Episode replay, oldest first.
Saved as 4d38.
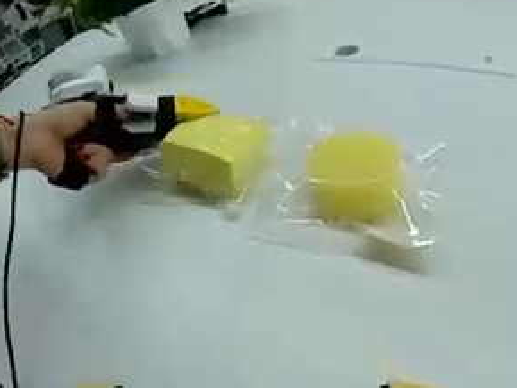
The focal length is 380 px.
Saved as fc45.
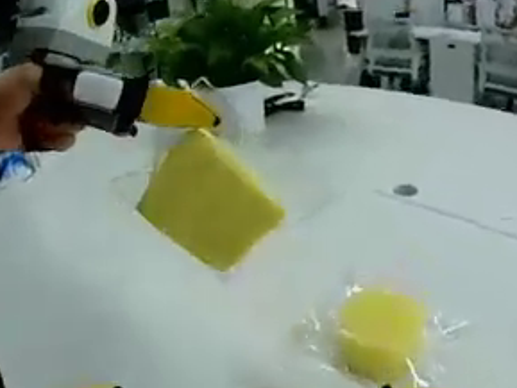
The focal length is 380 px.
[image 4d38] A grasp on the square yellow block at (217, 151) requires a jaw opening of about 0.106 m.
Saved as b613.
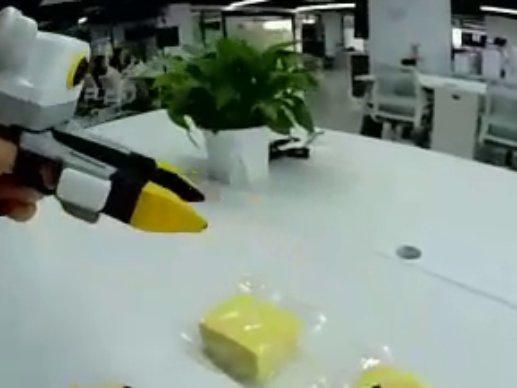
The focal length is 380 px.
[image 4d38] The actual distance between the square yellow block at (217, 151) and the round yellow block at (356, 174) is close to 0.132 m.
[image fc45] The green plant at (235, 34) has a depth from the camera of 0.726 m.
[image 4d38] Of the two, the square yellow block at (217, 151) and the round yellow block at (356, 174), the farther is the square yellow block.
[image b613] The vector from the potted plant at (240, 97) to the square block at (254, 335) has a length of 0.536 m.
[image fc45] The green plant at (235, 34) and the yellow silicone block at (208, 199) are 0.606 m apart.
